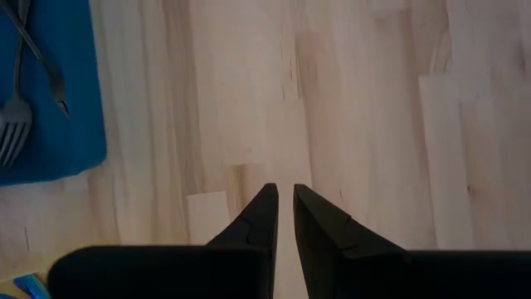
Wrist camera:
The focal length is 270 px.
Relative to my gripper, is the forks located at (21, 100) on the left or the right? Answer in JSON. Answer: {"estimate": "left"}
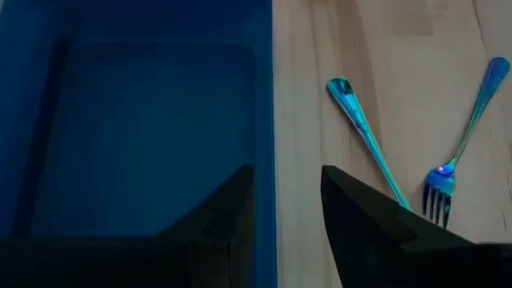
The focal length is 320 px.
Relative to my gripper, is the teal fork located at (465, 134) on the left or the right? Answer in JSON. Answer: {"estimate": "right"}
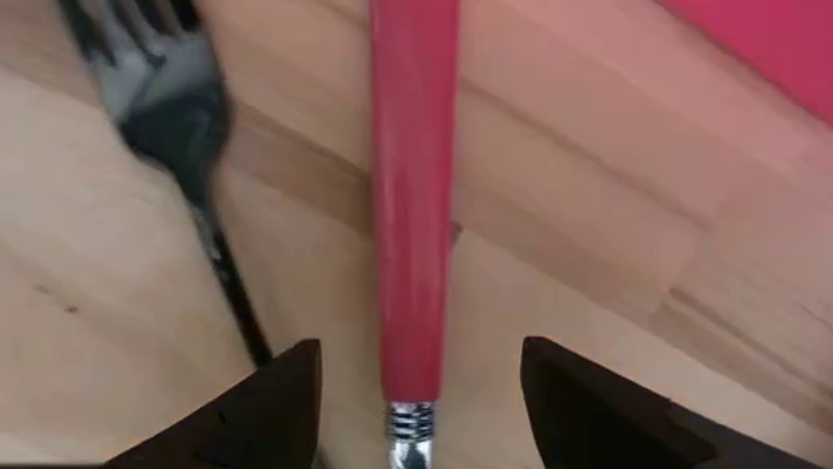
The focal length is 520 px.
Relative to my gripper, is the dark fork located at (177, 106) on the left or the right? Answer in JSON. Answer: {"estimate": "left"}
